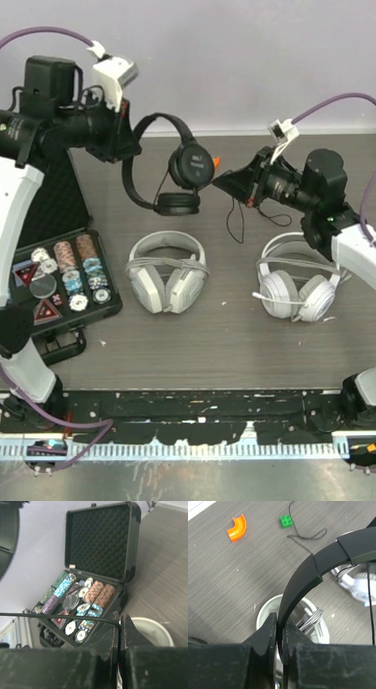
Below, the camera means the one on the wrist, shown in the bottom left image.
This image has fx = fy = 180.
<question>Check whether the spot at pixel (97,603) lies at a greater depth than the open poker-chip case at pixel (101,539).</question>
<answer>no</answer>
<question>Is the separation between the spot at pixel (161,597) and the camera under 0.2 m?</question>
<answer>no</answer>
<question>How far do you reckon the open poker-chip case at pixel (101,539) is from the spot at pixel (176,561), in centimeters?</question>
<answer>About 24.4 cm, straight-line.</answer>
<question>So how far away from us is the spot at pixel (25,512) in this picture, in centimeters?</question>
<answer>Looks like 66.1 cm.</answer>
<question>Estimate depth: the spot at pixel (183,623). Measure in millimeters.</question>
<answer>I'd estimate 378 mm.</answer>
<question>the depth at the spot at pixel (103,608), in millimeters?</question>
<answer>I'd estimate 483 mm.</answer>
